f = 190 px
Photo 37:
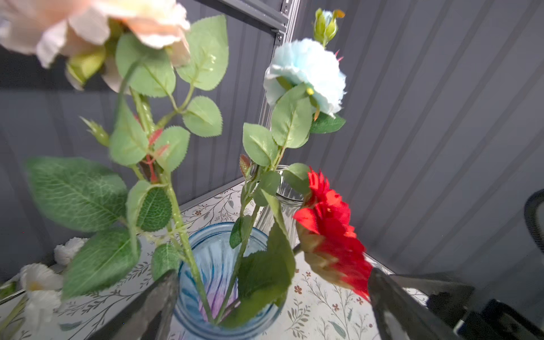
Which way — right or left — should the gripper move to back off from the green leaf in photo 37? right
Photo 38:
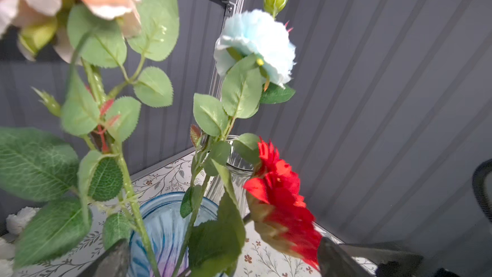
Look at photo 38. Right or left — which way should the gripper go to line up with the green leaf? left
